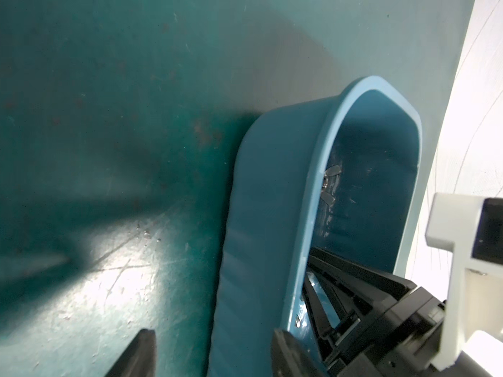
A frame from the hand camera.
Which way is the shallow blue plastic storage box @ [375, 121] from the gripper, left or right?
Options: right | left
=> right
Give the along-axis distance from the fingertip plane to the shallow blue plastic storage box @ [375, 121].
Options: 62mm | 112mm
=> 112mm
